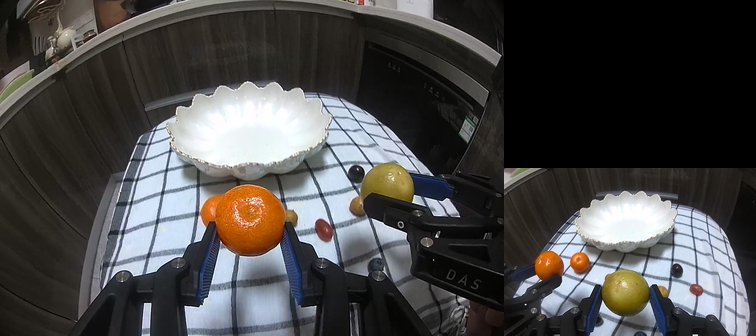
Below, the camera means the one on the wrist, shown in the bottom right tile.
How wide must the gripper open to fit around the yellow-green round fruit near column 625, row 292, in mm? Around 43 millimeters, I'd say.
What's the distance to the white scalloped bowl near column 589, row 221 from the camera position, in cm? Approximately 36 centimeters.
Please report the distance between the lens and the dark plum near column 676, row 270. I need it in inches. About 9 inches.
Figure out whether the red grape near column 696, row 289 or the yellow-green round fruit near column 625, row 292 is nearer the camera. The yellow-green round fruit, by the look of it.
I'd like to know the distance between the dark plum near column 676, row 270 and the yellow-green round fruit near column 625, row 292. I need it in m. That's roughly 0.17 meters.
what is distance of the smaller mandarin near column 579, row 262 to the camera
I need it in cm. The smaller mandarin near column 579, row 262 sits about 26 centimeters away.
